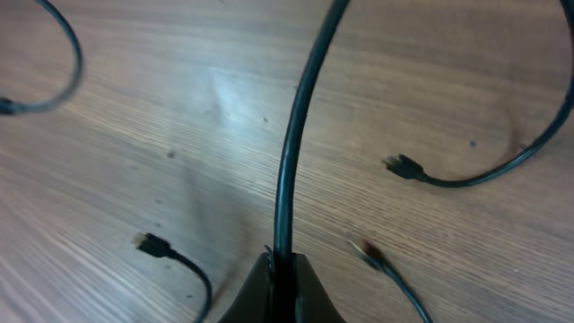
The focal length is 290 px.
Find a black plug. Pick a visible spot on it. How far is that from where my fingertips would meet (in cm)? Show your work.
Where the fingertips would meet: pixel (283, 267), depth ~ 9.5 cm
Black plug: pixel (401, 165), depth ~ 23.4 cm
Ahead = object depth - fingertip depth = 23.4 - 9.5 = 13.9 cm
Right of the fingertips ~ 9.5 cm
Down from the fingertips ~ -3.1 cm
Distance = sqrt(ahead**2 + right**2 + down**2) = sqrt(13.9**2 + 9.5**2 + (-3.1)**2) = 17.1 cm
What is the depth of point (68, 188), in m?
0.35
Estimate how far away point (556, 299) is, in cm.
19.2
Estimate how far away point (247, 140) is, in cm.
28.0
